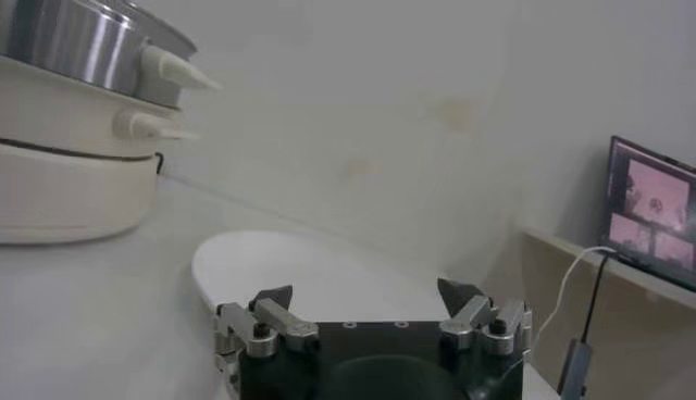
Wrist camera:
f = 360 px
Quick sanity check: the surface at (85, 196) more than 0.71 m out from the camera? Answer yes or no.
No.
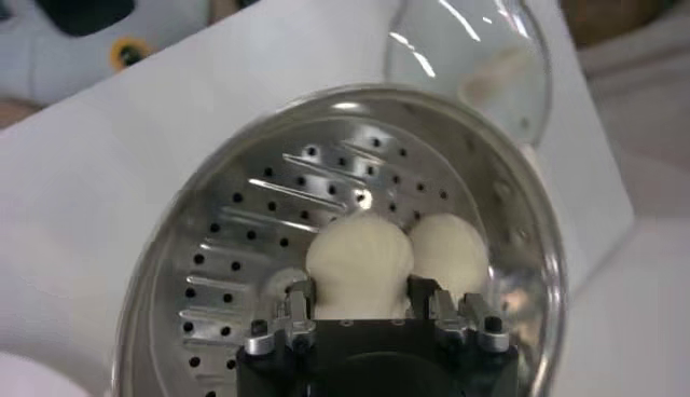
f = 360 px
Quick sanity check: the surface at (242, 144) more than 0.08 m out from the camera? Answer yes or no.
Yes.
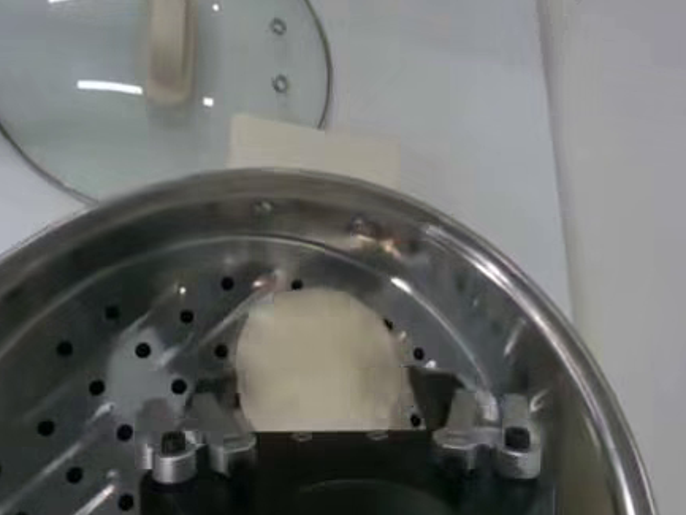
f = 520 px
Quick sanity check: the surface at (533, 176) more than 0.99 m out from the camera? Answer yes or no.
No.
